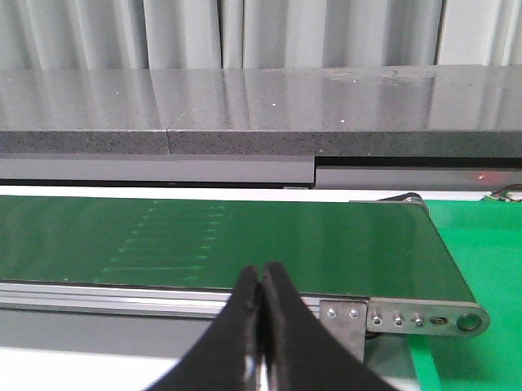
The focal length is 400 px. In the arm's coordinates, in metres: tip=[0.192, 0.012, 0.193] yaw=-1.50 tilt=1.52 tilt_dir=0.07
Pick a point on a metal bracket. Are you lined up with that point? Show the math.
Metal bracket: at (343, 318)
Where the gripper would land if it went straight down: below the picture
Gap right in the picture ≈ 0.053 m
Gap up in the picture ≈ 0.140 m
Picture right, in the arm's axes = (cos(yaw), sin(yaw)) = (cos(-1.50), sin(-1.50)) = (0.071, -0.997)
Picture up, in the arm's axes = (-sin(yaw), cos(yaw)) = (0.997, 0.071)
Move = gap right × picture right + gap up × picture up = 0.053 × (0.071, -0.997) + 0.140 × (0.997, 0.071) = (0.143, -0.043) m
Goal = tip + move = (0.192, 0.012) + (0.143, -0.043) = (0.335, -0.031) m
Distance to move = √(0.143² + (-0.043)²) = 0.149 m
Lined up (within 0.02 m)? 0.149 ≥ 0.02, so no
